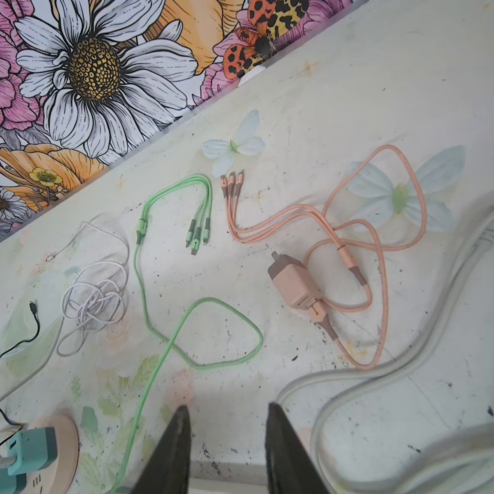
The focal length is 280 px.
- left/right distance from the fingertips to the pink-brown plug at <296, 285>
A rough figure will do.
- 63 millimetres right
- How far must I push the gripper forward so the fingertips line up with the teal plugs at <29, 446>? A rough figure will do.
- 144 millimetres
- Should the jaws be shifted right to match up with the teal plugs at <29, 446>? Reply YES or NO.
- NO
- In the wrist cam view, is the teal plugs at <29, 446> up or down from where the gripper points, and by how much? A rough figure will do.
- 258 millimetres down
- How far forward is the pink-brown plug at <296, 285>, measured from the fingertips along where the gripper points? A rough figure will do.
- 162 millimetres
